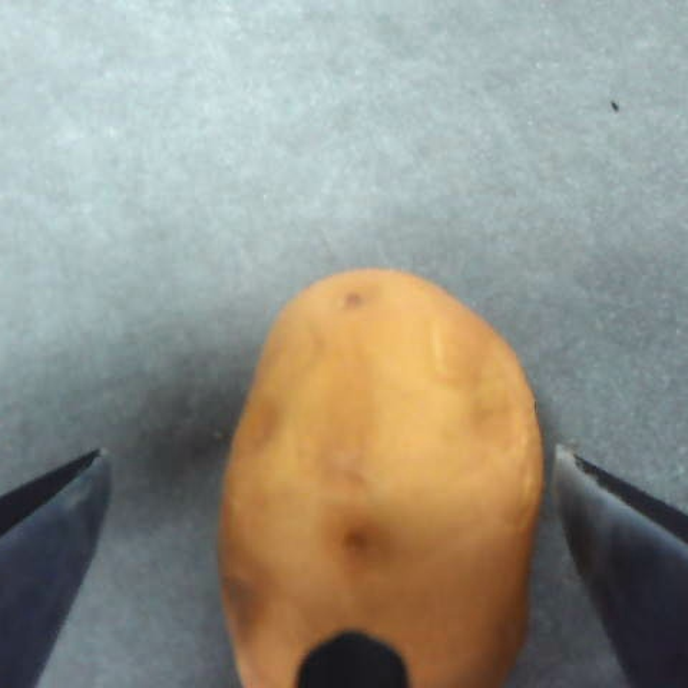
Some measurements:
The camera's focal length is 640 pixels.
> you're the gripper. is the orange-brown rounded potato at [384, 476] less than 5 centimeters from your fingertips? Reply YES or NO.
YES.
